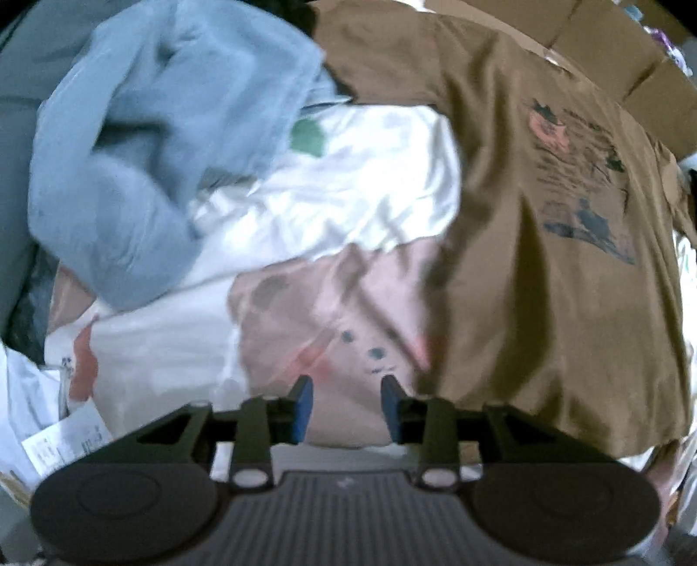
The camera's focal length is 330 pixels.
<question>Give me the depth of the spot at pixel [514, 377]. Measure in centimeters. Answer in JSON.</question>
<answer>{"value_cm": 28.9}</answer>
<question>Give me the depth of the spot at pixel [236, 206]. Measure in centimeters. Answer in JSON.</question>
<answer>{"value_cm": 29.5}</answer>
<question>Give me the depth of the spot at pixel [327, 297]. Measure in centimeters. Answer in JSON.</question>
<answer>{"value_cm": 28.0}</answer>
<question>Give me the depth of the spot at pixel [431, 309]. Measure in centimeters. Answer in JSON.</question>
<answer>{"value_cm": 28.8}</answer>
<question>Give me the depth of the spot at pixel [519, 358]. Measure in centimeters. Answer in JSON.</question>
<answer>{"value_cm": 29.3}</answer>
